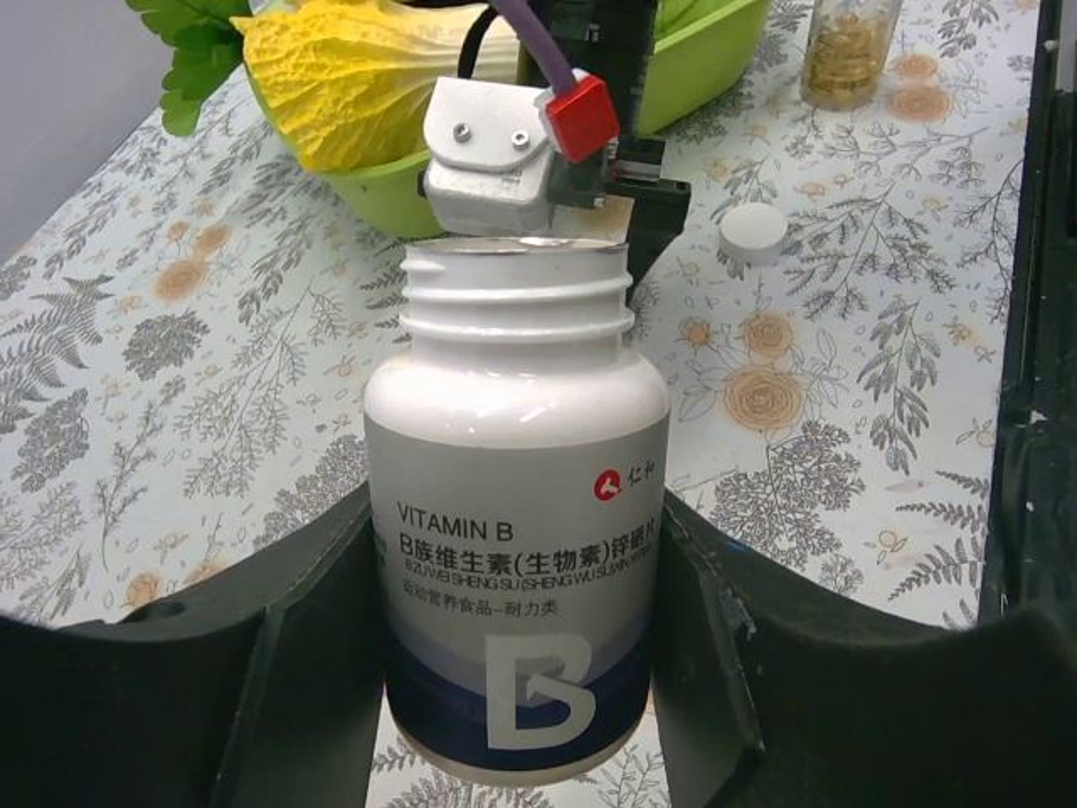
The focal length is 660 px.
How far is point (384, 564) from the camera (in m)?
0.106
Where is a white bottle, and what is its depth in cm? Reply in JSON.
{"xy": [517, 428], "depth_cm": 8.8}
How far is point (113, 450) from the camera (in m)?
0.409
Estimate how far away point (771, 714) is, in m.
0.063
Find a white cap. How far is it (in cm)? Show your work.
Position in the image: (753, 228)
Edges: (719, 233), (786, 233)
Size in pixels = 786 - 719 = 67 px
Real size ~ 3.9 cm
Distance = focal length * real size / size in pixels = 660 * 3.9 / 67 = 38.4 cm
